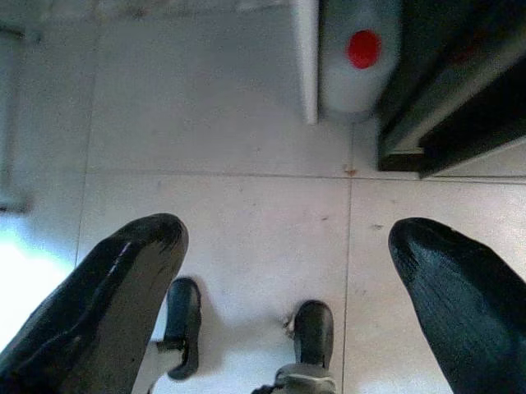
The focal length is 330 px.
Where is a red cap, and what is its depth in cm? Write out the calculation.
Position in the image: (362, 53)
Edge pixels: (363, 29), (363, 69)
Size in the image = 69 - 29 = 40 px
Actual size ~ 5.2 cm
Depth = focal length * actual size / size in the image = 330 * 5.2 / 40 = 42.9 cm
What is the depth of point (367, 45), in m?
0.46
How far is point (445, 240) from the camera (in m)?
0.08
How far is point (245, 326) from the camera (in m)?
0.66
